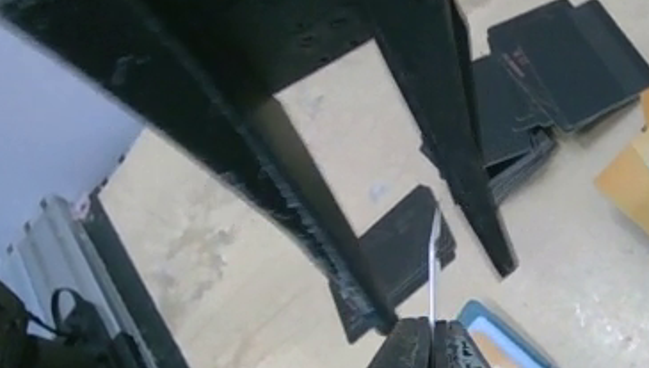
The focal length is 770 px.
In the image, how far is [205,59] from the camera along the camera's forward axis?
0.17 metres

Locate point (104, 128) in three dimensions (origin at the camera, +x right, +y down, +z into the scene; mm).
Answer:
(-223, -56, 840)

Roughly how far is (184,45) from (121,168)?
0.65 metres

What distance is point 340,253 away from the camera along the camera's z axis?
189 mm

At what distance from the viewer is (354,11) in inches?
6.84

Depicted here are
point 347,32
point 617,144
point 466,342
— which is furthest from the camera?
point 617,144

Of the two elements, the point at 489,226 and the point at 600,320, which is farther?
the point at 600,320

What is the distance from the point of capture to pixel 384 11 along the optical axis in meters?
0.16

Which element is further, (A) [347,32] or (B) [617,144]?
(B) [617,144]

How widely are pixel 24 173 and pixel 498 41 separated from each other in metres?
0.55

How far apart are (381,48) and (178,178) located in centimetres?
54.7

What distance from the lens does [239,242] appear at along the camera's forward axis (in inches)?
23.26

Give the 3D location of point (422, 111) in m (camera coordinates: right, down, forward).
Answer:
(0.023, -0.017, 0.176)

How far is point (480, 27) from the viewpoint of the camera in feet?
1.67

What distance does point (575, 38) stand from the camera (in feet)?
1.42

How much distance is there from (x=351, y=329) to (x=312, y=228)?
0.948ft

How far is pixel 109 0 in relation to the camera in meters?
0.15

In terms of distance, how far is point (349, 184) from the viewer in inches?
20.89

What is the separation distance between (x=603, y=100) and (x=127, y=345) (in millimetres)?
406

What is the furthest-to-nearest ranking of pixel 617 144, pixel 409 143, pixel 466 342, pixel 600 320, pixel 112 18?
pixel 409 143 → pixel 617 144 → pixel 600 320 → pixel 112 18 → pixel 466 342

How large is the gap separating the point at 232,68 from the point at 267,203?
3.1 cm

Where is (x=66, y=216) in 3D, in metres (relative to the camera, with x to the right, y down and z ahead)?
(-0.255, 0.033, 0.822)
